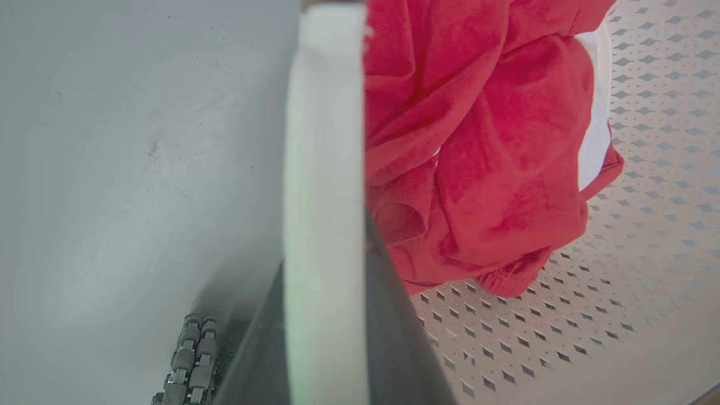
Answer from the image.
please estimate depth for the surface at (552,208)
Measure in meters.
0.199 meters

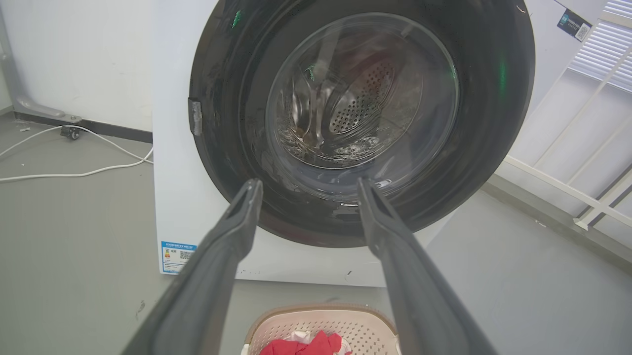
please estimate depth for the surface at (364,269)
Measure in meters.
0.637 meters

